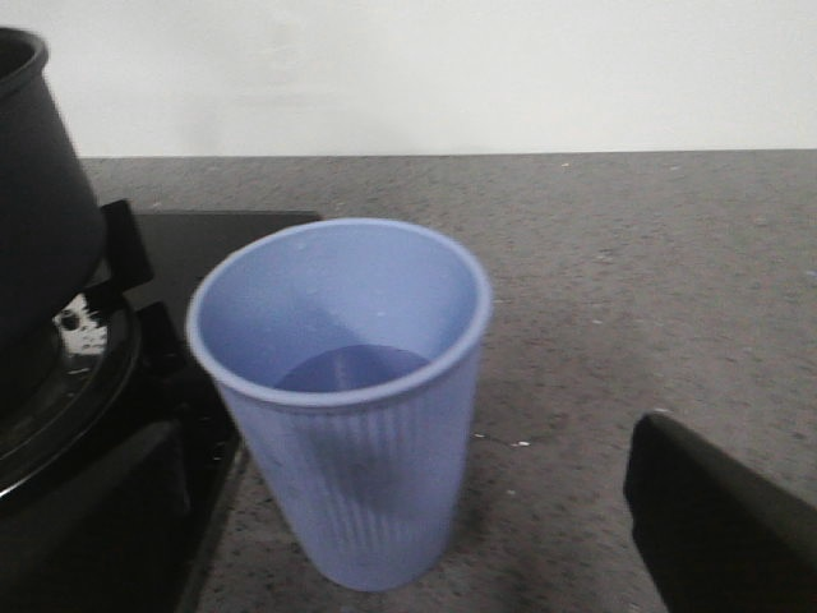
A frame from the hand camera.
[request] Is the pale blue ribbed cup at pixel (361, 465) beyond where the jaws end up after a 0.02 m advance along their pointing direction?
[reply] yes
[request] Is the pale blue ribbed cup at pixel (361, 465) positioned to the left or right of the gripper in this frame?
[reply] left
